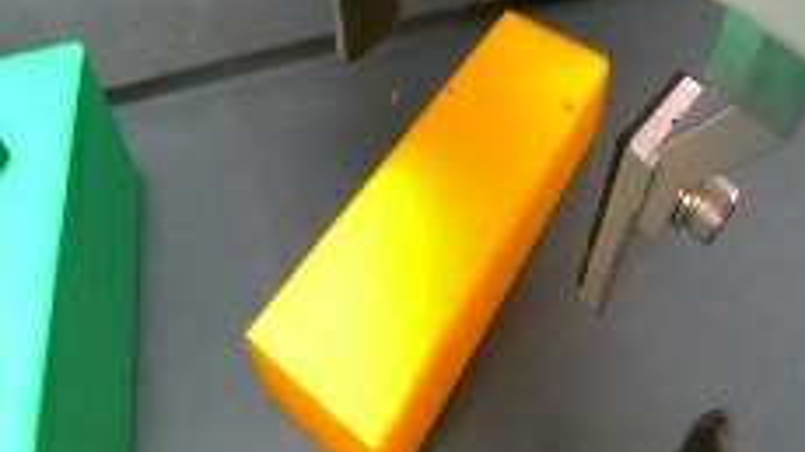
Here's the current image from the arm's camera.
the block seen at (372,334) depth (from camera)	15.7 centimetres
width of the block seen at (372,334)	5.5 centimetres
